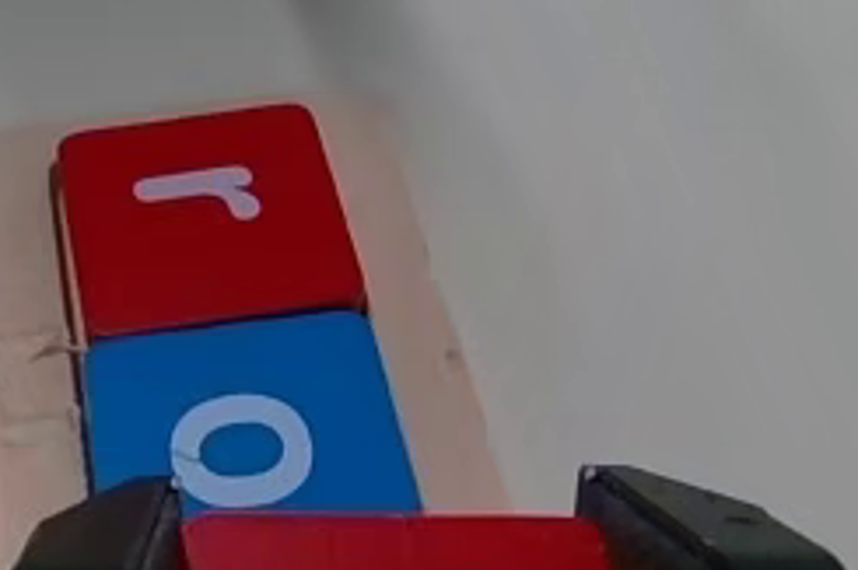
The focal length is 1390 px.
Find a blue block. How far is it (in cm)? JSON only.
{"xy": [257, 410], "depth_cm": 14.3}
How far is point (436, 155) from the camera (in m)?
0.18
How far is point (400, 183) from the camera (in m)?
0.17
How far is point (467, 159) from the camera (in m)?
0.18
